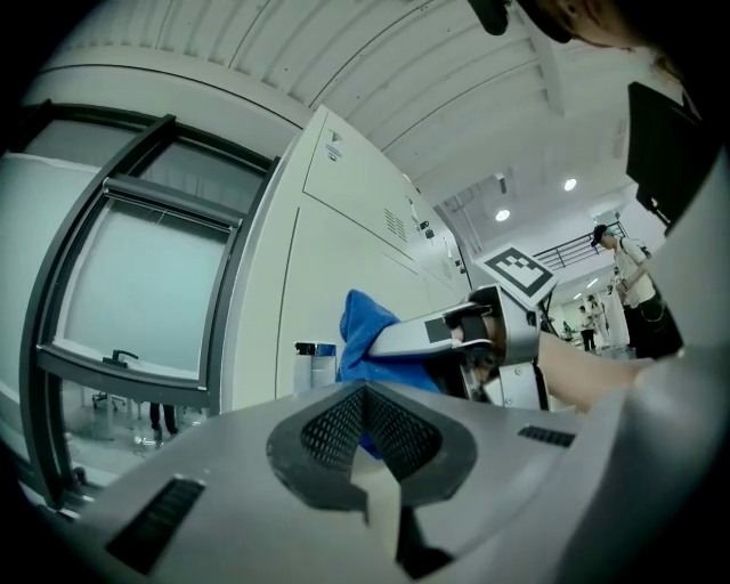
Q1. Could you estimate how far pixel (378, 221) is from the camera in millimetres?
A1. 302 mm

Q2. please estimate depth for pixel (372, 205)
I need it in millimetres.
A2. 308 mm

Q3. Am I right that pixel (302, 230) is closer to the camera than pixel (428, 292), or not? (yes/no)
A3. yes

